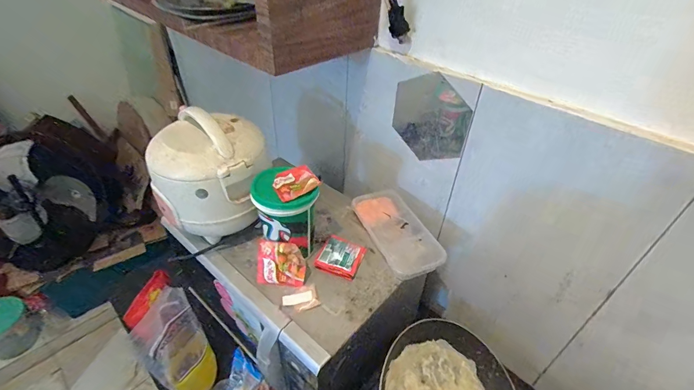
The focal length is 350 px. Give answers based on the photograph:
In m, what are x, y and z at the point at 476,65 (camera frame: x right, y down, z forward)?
(0.231, -0.232, 0.618)

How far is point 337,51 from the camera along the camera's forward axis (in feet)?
1.96

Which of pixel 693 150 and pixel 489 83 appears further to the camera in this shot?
pixel 489 83

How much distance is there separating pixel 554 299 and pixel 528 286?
4.5 cm

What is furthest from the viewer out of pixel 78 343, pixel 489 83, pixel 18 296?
pixel 78 343

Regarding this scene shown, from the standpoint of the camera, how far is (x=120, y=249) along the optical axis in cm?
155.4

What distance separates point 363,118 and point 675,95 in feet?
1.68

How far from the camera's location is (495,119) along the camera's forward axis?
1.828 ft

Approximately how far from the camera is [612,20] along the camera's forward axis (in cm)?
52.0

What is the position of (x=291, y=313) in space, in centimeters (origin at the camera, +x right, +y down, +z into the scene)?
(-8.8, 19.0, 55.6)

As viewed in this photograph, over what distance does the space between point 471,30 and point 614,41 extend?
0.21m

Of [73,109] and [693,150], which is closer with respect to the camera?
[693,150]

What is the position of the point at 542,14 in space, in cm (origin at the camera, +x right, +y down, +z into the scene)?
(32.0, -29.5, 56.6)

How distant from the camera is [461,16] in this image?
60.1cm

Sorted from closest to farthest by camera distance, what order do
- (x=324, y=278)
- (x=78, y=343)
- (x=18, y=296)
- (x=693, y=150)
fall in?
(x=693, y=150)
(x=324, y=278)
(x=18, y=296)
(x=78, y=343)

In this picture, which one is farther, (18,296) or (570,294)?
(18,296)

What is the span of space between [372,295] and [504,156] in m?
0.32

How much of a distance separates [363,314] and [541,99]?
1.402 ft

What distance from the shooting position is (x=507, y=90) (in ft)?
1.73

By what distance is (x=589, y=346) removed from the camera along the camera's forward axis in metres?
0.61

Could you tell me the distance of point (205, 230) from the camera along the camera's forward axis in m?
0.64

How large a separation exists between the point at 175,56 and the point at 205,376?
1191mm

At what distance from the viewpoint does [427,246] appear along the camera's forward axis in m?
0.65
